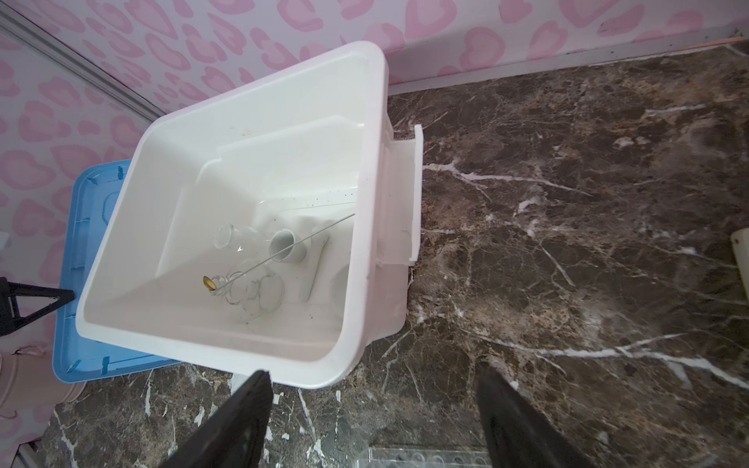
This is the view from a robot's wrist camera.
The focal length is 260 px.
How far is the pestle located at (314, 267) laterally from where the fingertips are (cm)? Left: 7.6 cm
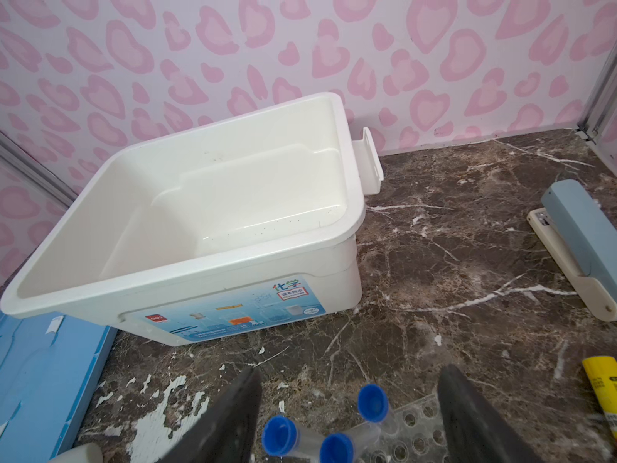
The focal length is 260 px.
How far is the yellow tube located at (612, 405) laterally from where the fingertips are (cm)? Right: 22.9 cm
